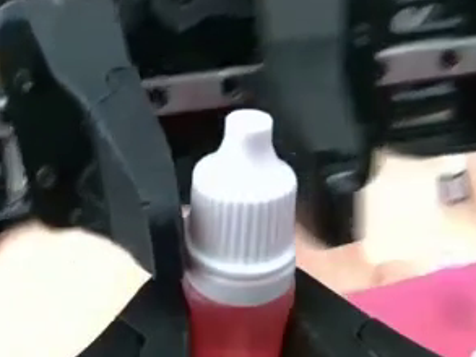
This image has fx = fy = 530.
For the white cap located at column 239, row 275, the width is 15 millimeters.
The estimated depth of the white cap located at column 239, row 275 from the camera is 76 millimeters.
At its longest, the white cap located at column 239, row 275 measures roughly 29 millimeters.
